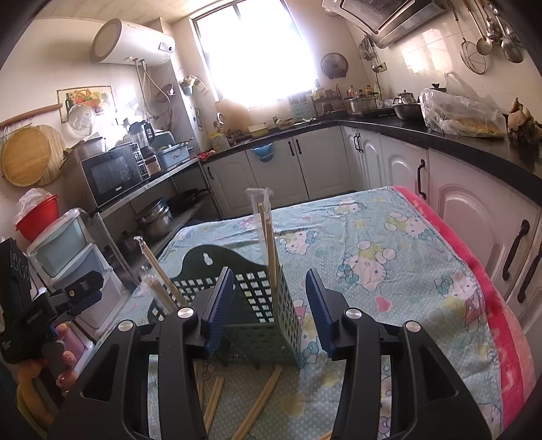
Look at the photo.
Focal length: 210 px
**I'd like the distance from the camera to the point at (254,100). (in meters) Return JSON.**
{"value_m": 1.997}

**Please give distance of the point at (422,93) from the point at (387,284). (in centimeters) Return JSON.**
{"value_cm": 50.0}

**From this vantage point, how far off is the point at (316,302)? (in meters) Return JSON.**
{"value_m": 0.091}

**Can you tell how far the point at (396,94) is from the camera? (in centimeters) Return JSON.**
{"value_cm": 122.9}

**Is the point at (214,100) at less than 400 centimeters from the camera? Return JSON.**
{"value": true}

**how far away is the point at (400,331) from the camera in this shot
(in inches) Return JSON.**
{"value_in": 2.5}

